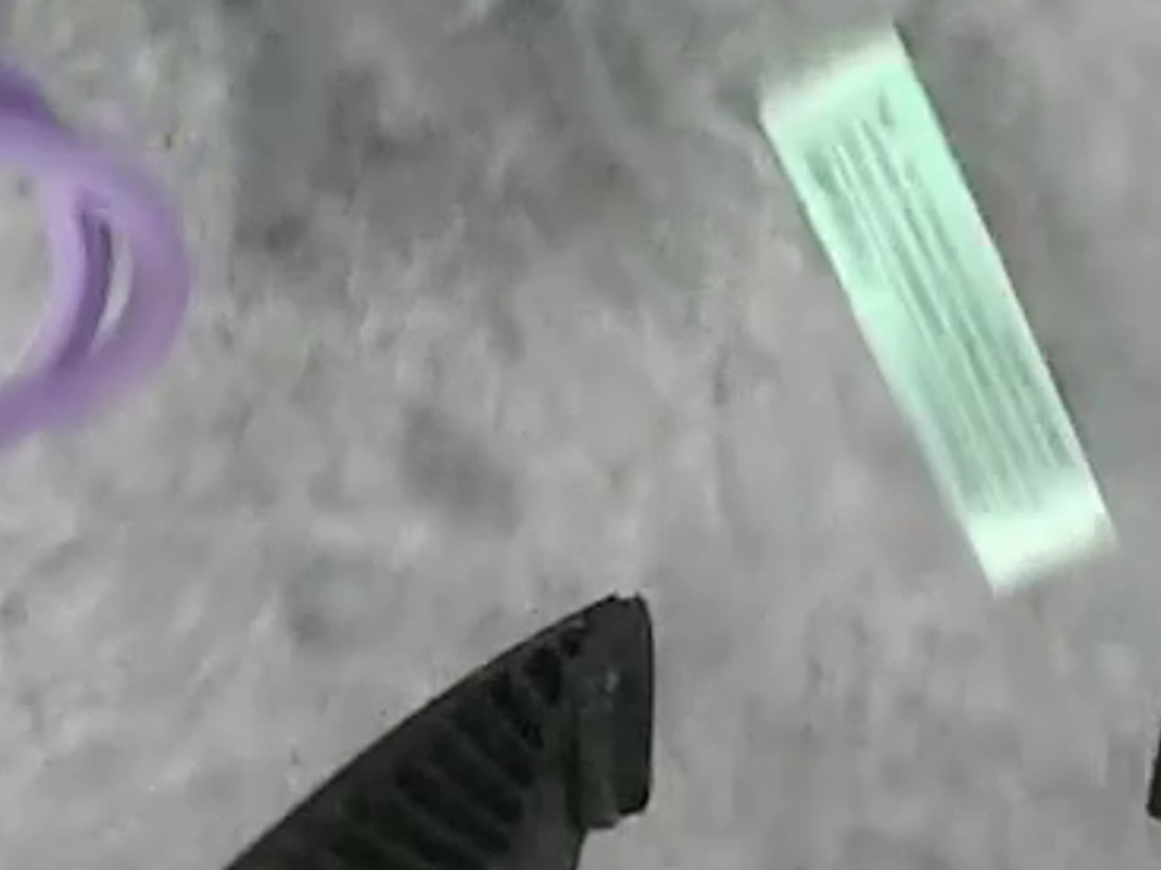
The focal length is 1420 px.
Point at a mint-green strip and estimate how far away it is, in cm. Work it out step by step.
Pixel: (937, 314)
Endpoints: (824, 65), (1052, 569)
Apparent size = sqrt((1052 - 824)**2 + (569 - 65)**2) = 553 px
True size ~ 6.8 cm
Depth = focal length * true size / apparent size = 1420 * 6.8 / 553 = 17.5 cm
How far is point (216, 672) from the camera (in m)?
0.185
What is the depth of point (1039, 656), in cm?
18.2
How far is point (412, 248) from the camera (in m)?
0.163
